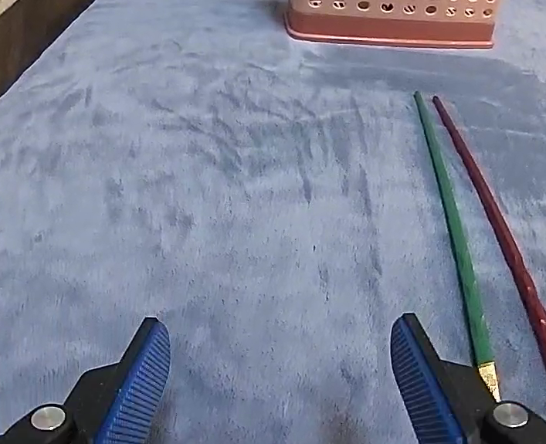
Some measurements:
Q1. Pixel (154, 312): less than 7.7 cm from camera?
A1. No

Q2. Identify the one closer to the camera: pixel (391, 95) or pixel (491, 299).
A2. pixel (491, 299)

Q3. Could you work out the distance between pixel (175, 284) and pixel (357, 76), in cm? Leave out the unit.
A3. 20.1

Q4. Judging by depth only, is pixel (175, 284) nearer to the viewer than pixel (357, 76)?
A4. Yes

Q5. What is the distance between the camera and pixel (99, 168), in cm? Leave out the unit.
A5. 25.0

